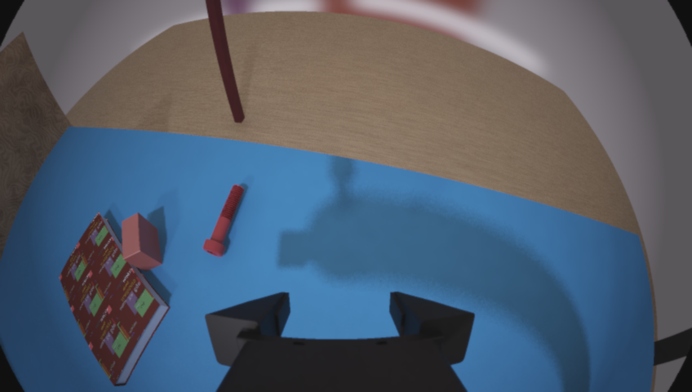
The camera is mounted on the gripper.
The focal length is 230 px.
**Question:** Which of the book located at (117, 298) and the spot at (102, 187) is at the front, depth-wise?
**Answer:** book located at (117, 298)

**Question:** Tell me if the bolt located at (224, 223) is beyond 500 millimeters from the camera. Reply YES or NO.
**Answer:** NO

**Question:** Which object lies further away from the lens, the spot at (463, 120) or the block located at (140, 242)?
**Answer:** spot at (463, 120)

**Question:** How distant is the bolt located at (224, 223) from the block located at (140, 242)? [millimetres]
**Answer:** 104

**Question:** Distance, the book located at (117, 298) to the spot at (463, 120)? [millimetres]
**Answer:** 2145

